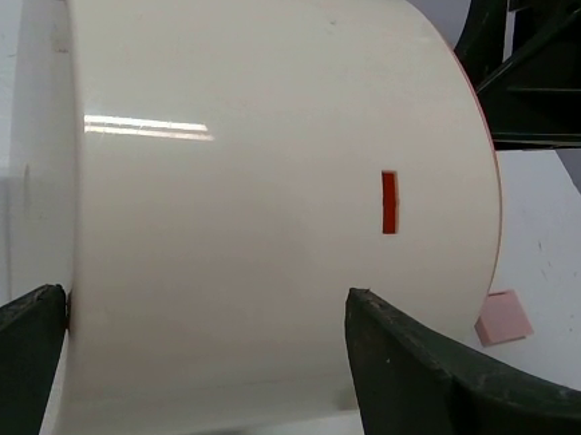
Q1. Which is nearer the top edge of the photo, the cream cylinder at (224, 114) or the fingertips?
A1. The cream cylinder at (224, 114)

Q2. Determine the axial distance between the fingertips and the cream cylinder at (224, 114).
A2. ~0.052 metres

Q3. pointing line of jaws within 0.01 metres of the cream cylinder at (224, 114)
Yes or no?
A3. No

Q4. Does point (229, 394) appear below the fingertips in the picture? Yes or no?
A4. Yes

